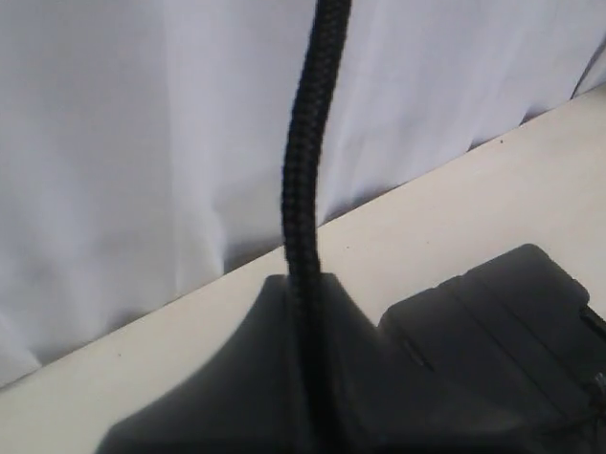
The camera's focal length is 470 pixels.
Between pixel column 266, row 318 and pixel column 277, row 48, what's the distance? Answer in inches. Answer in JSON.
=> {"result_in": 11.9}
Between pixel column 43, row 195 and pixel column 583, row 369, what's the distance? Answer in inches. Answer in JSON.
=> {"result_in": 17.9}
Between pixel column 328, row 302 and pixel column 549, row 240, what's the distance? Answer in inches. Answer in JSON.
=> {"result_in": 23.9}
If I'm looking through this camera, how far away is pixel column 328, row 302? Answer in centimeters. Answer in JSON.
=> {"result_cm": 9.8}
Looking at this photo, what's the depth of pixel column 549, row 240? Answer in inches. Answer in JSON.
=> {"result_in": 24.4}
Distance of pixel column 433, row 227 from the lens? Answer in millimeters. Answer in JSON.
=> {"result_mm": 610}
